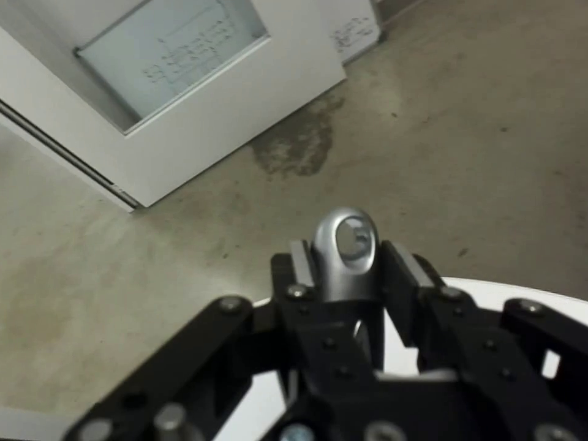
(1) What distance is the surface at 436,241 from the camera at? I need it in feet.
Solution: 4 feet.
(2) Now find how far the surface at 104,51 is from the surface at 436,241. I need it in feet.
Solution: 4 feet.
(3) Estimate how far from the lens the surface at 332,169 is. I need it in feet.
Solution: 5 feet.
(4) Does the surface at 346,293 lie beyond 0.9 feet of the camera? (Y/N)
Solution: N.
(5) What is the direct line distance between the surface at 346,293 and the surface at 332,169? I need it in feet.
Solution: 5 feet.
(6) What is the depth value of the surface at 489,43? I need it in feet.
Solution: 5 feet.
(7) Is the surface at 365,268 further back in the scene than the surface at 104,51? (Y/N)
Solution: N.
